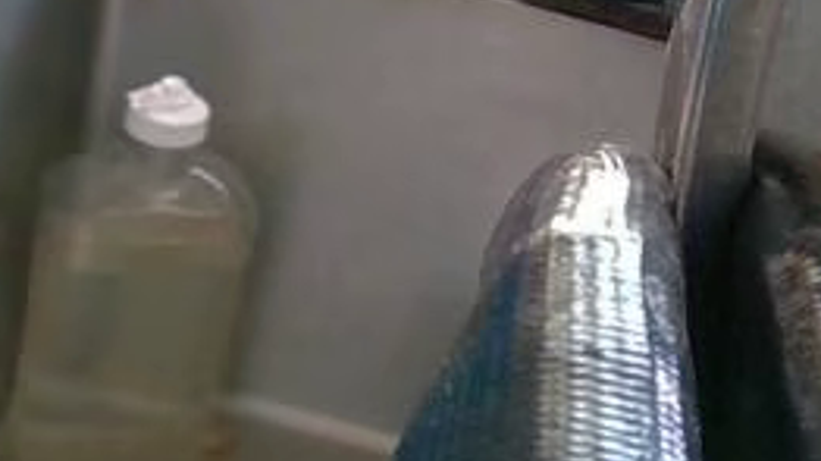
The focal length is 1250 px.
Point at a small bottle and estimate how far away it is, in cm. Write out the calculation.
Pixel: (145, 227)
Edges: (35, 265), (239, 293)
Span in the image = sqrt((239 - 35)^2 + (293 - 265)^2) = 206 px
Real span ≈ 7.7 cm
Distance from the camera = focal length * real span / span in the image = 1250 * 7.7 / 206 = 46.7 cm
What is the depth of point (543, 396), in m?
0.063
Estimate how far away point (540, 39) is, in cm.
50.4
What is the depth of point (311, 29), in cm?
51.0
